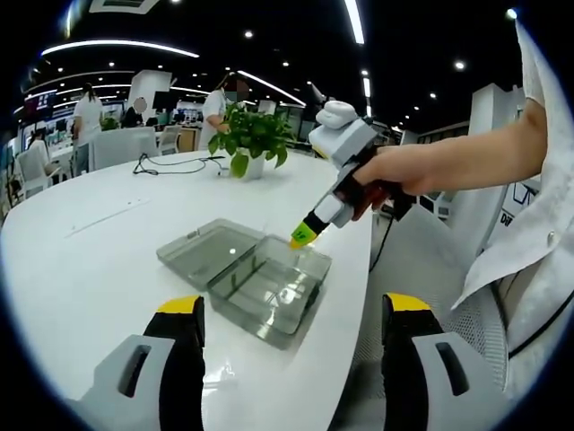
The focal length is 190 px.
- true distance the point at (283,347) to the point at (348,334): 9 cm
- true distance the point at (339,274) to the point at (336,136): 24 cm
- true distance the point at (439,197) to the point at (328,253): 226 cm
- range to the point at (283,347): 18 cm
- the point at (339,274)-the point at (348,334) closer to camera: the point at (348,334)
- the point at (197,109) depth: 459 cm
